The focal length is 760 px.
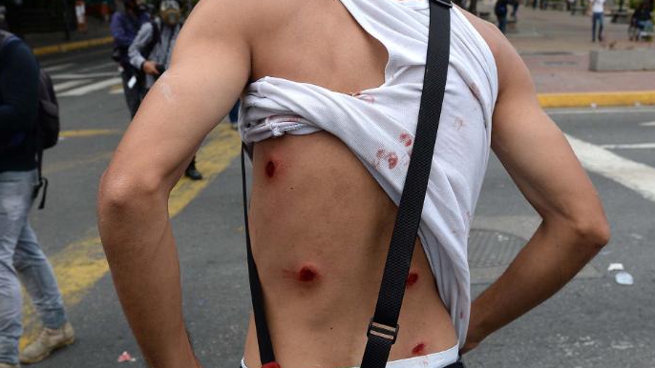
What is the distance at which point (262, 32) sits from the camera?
130 cm

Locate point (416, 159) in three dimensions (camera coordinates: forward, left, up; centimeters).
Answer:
(128, -15, 4)

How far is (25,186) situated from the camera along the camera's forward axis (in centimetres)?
363

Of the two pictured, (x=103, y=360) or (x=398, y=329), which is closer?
(x=398, y=329)

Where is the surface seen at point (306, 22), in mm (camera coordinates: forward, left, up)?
(1322, 37, 279)

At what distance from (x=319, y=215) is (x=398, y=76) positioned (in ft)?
0.92

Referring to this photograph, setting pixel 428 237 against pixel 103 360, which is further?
pixel 103 360

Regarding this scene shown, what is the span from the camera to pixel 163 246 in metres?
1.18

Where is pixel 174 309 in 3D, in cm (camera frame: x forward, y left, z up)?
(122, 24, -20)

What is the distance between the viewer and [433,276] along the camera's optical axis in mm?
1468

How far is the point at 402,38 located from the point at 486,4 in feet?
239

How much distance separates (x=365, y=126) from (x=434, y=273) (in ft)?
1.15

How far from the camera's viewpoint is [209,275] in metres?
4.93

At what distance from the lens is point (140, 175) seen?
1.12m

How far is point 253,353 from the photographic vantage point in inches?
58.5

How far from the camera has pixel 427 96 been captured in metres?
1.29

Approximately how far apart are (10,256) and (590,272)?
11.0ft

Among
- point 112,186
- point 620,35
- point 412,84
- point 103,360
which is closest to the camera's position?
point 112,186

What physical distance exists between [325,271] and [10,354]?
269cm

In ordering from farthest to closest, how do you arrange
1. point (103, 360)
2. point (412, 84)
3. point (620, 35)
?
1. point (620, 35)
2. point (103, 360)
3. point (412, 84)

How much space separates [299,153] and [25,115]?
2.54 m

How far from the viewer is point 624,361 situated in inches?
143
